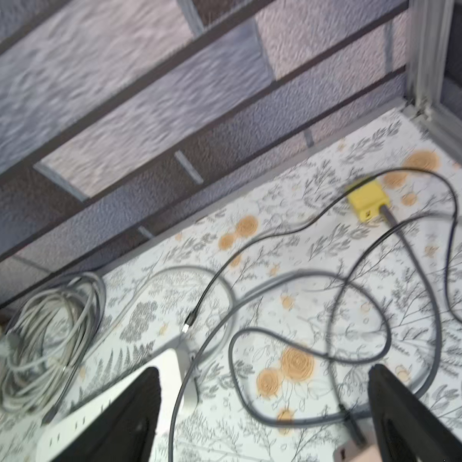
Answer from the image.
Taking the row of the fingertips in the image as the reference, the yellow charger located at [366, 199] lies above it.
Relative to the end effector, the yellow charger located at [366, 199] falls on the right.
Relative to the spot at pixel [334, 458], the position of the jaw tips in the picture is higher.
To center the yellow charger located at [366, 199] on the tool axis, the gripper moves 0.133 m right and 0.025 m down.
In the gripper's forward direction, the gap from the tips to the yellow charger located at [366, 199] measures 0.254 m.
